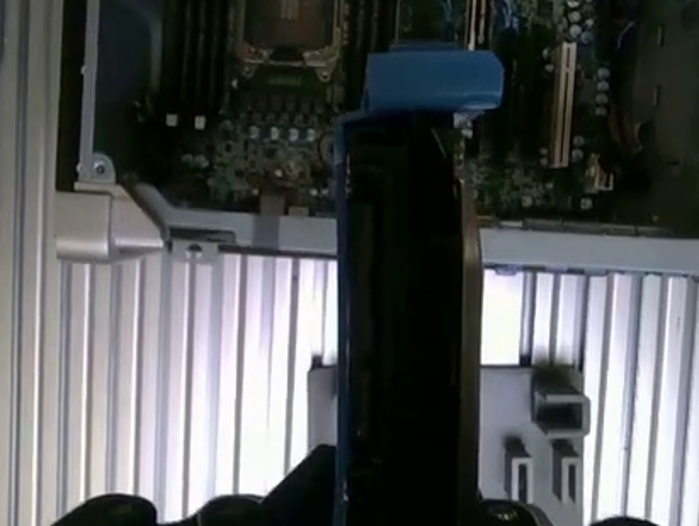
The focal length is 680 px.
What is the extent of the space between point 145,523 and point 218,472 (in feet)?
1.362

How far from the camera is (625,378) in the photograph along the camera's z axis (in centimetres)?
51.8

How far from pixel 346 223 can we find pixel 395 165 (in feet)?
0.045

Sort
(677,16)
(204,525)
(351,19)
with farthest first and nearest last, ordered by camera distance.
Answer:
(351,19) > (677,16) > (204,525)

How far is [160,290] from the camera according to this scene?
1.627 ft

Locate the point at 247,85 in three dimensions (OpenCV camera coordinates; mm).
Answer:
(-71, -123, 462)

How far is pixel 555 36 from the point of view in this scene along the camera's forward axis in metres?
0.464

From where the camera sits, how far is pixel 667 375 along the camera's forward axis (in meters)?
0.523

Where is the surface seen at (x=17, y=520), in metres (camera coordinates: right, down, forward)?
(-0.259, 0.201, 0.512)

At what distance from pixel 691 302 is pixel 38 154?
49.7 cm

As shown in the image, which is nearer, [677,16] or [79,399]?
[677,16]

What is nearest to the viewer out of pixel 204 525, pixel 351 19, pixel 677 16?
pixel 204 525

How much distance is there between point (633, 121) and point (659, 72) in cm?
3.9

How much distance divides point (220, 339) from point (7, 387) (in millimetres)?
170

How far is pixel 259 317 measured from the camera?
0.502 m

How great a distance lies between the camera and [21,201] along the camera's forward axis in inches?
19.26

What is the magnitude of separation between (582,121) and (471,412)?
391 mm

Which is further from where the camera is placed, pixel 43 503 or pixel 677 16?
pixel 43 503

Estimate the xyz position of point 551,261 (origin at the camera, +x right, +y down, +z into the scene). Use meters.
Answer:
(0.099, -0.001, 0.340)

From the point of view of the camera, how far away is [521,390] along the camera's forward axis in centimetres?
50.2

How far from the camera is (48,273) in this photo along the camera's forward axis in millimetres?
493

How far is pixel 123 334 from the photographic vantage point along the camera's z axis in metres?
0.501
